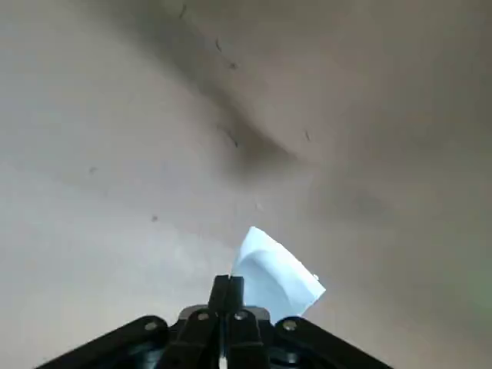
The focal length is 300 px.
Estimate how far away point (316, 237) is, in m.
0.265
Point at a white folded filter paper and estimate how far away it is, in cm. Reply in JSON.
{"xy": [277, 275], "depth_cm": 17.4}
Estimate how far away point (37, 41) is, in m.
0.173
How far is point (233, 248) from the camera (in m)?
0.253
